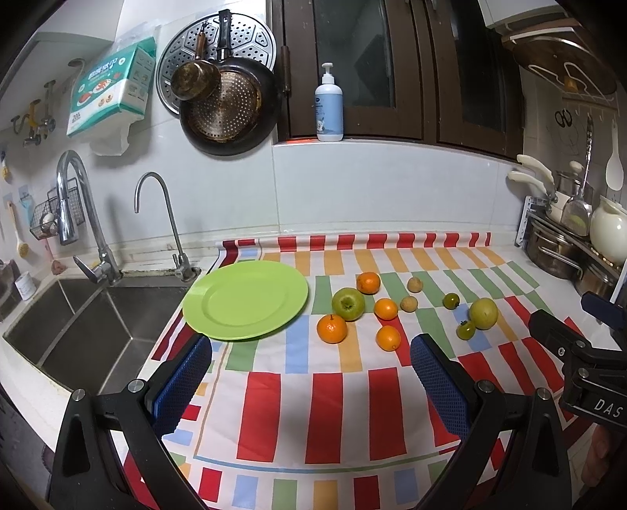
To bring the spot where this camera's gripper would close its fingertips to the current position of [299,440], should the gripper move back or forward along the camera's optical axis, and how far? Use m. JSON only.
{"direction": "forward", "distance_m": 0.067}

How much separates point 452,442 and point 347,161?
52.4 cm

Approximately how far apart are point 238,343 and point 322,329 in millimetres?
121

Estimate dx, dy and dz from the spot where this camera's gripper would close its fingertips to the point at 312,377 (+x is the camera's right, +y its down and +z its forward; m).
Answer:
(0.003, 0.098, 0.139)

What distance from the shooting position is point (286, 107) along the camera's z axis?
47.8cm

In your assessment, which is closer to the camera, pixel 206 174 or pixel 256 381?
pixel 256 381

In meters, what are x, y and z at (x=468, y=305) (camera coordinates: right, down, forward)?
(0.280, 0.069, 0.359)

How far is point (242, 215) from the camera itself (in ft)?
1.79

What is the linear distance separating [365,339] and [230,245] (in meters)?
0.39

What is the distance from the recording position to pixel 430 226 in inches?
21.83

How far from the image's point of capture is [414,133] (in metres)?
0.50

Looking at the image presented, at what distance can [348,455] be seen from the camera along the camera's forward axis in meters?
0.18

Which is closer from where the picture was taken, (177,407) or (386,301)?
(177,407)

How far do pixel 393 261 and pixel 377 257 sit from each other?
3.5cm

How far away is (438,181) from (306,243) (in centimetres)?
35.8

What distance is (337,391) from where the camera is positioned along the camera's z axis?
0.25 m

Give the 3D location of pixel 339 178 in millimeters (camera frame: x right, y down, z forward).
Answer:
(63, -194, 504)

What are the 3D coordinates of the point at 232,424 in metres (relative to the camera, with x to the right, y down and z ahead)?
(-0.086, 0.172, 0.212)

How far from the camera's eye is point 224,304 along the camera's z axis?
395 millimetres

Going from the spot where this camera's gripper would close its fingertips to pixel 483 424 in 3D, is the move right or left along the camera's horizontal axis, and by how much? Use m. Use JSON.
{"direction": "right", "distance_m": 0.050}

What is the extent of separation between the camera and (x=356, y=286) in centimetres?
43.3

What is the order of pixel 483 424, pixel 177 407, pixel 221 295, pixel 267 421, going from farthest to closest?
pixel 221 295, pixel 267 421, pixel 177 407, pixel 483 424

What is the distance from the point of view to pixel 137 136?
422 mm

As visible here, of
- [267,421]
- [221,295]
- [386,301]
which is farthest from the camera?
[221,295]

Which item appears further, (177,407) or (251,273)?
(251,273)

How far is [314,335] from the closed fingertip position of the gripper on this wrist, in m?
0.21

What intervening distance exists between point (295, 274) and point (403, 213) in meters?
0.31
